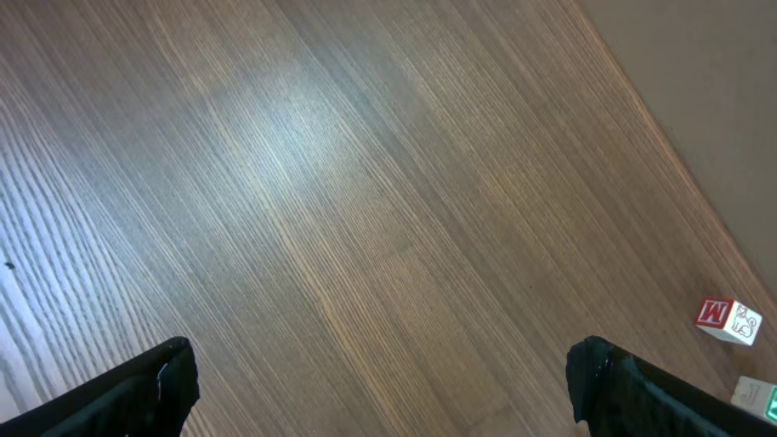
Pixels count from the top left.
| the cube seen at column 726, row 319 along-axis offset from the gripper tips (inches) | 8 |
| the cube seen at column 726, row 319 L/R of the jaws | right |
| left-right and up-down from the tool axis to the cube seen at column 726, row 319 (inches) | 12 to the right, 6 down |
